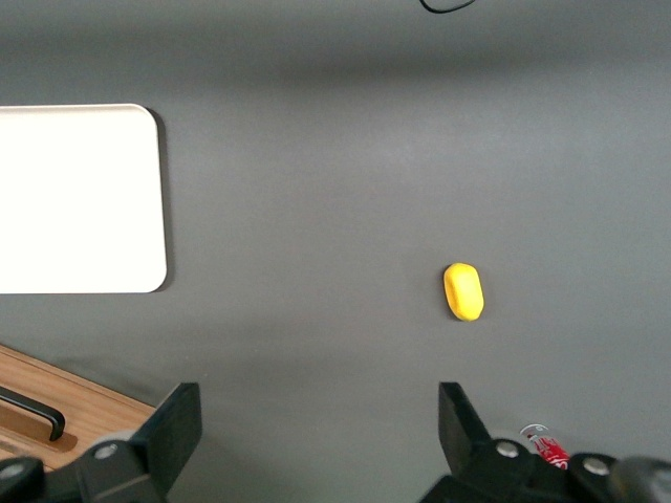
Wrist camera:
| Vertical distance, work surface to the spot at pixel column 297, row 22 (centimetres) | 0.0 |
